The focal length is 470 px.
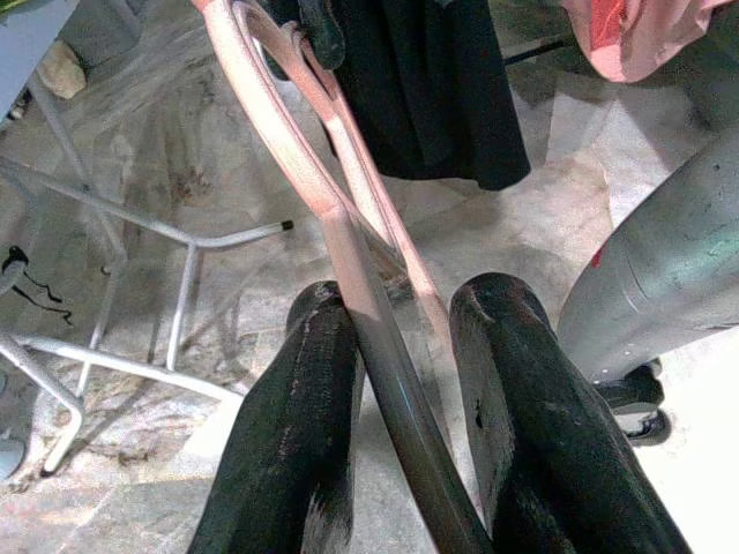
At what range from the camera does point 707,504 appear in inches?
26.28

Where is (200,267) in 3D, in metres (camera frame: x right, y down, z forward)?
(-0.448, -0.023, 1.210)

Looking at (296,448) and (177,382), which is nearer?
(296,448)

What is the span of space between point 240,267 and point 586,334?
929 millimetres

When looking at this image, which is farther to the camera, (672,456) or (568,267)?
(568,267)

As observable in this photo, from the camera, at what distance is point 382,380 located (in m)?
0.08

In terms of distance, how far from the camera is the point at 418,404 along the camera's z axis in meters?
0.08

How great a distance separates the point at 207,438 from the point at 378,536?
0.40 meters

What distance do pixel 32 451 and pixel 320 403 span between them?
4.348ft

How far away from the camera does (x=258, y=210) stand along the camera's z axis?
49.54 inches

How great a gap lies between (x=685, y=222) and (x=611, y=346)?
0.473 feet

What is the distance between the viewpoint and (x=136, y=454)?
98.0 cm

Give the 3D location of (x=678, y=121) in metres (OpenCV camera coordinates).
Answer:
(0.663, -0.336, 1.009)

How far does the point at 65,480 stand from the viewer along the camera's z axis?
3.283 feet

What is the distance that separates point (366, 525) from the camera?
30.90 inches

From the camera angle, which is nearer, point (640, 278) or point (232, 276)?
point (640, 278)

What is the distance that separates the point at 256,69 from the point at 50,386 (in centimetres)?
93.6

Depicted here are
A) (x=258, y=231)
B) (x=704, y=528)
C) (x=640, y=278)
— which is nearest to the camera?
(x=640, y=278)

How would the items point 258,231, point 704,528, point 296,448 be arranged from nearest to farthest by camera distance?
point 296,448
point 704,528
point 258,231

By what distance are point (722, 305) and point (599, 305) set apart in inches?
3.42

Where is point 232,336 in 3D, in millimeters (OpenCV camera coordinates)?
(-319, 137, 1062)

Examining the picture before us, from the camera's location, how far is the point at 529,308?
8.0 centimetres

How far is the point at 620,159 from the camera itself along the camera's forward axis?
100.4 cm
